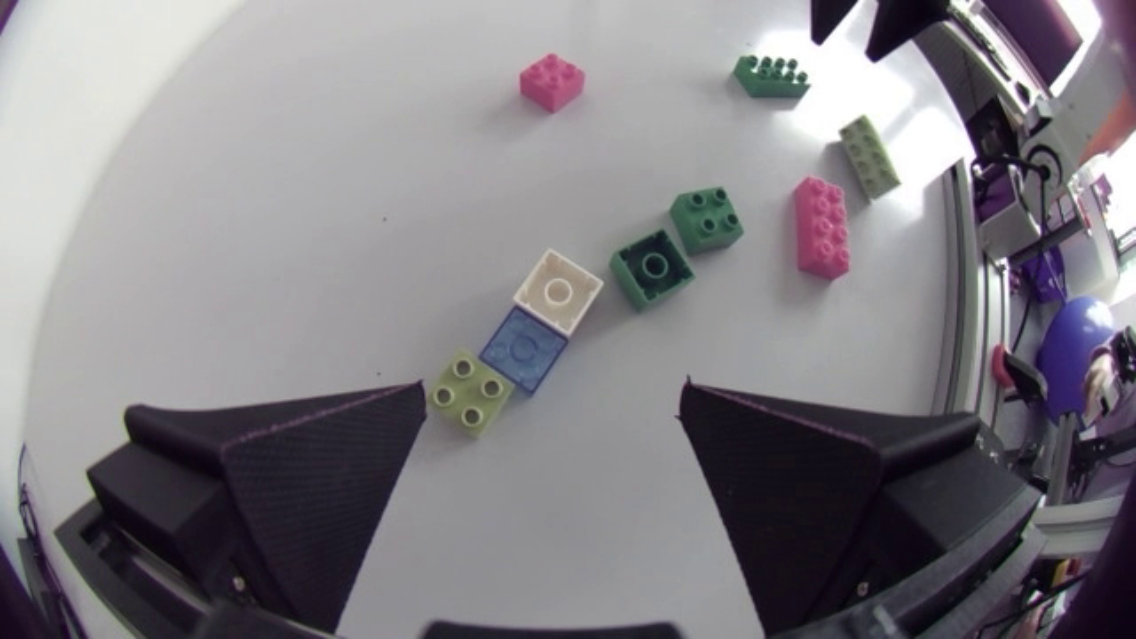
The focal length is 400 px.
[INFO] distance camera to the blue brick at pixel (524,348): 18.5 centimetres
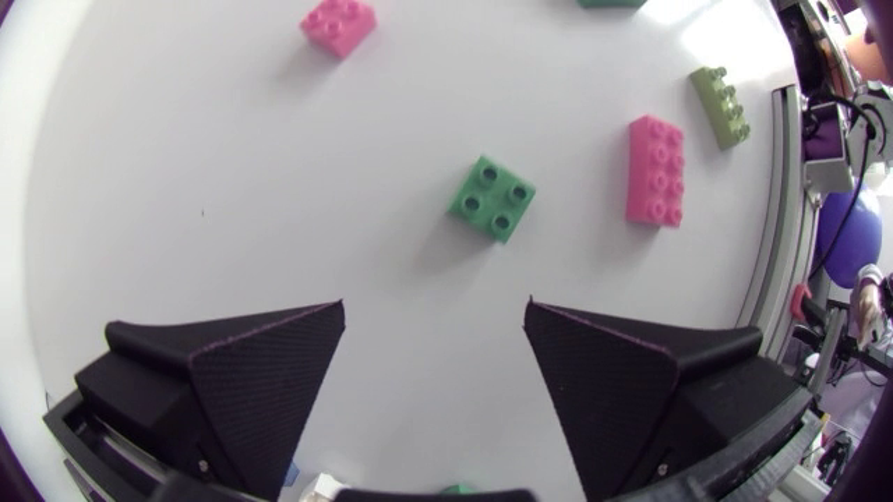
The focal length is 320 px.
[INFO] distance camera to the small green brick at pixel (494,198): 14.3 centimetres
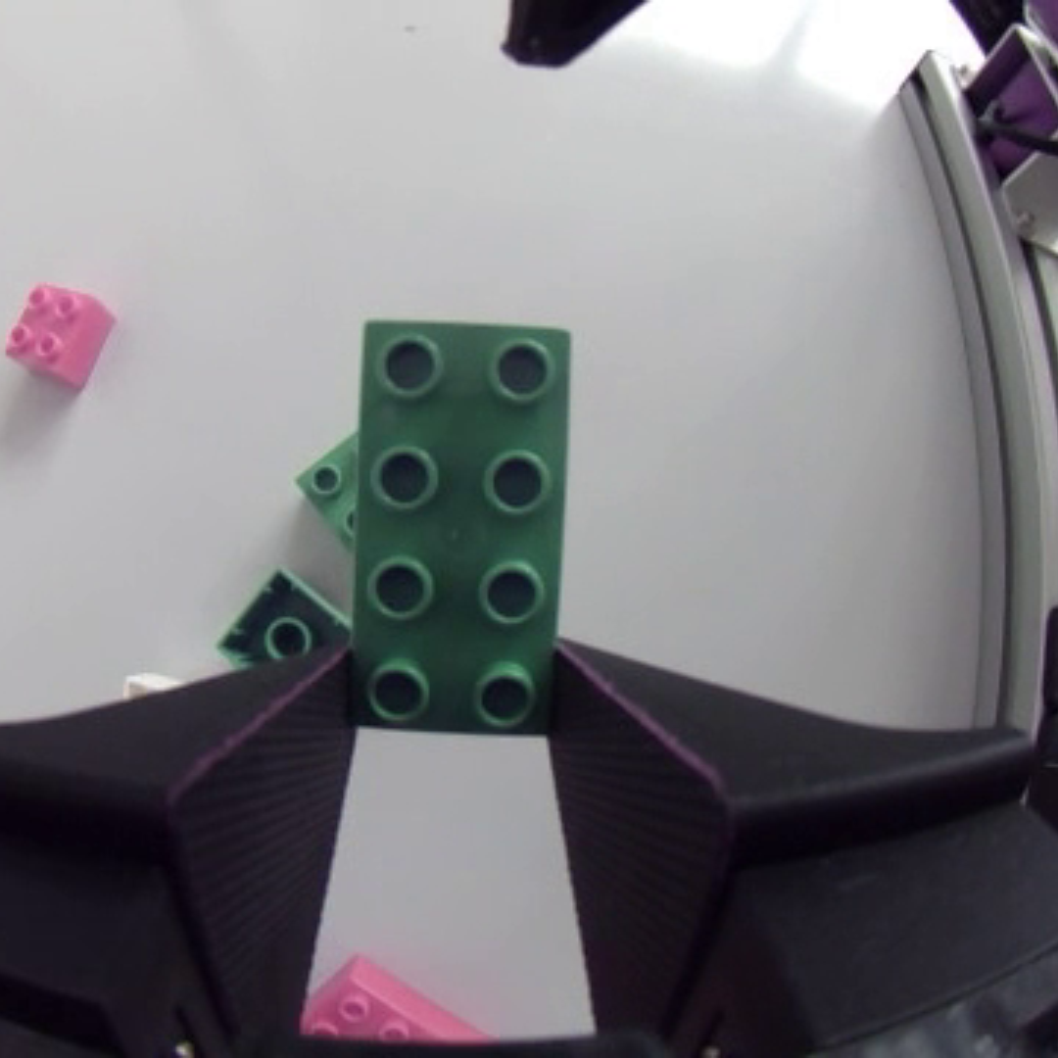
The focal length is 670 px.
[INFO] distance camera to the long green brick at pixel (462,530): 9.5 centimetres
